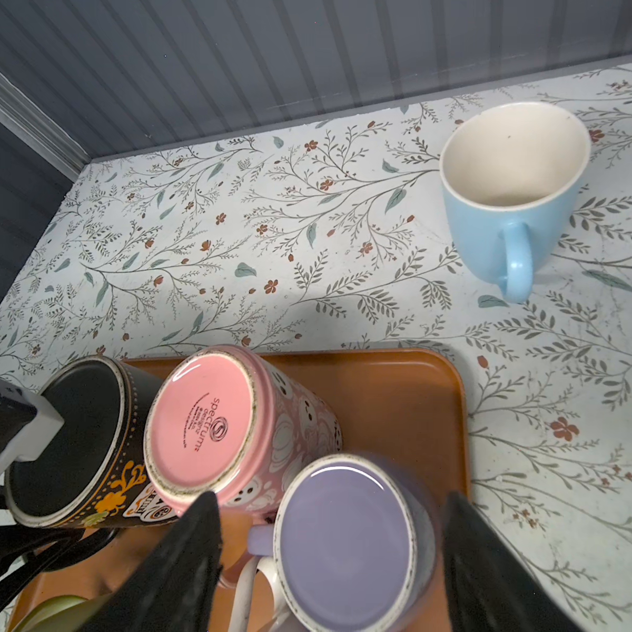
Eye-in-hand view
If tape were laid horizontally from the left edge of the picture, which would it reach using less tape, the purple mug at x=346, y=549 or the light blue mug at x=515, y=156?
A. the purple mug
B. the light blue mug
A
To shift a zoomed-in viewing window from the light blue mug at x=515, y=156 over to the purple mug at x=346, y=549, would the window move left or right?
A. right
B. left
B
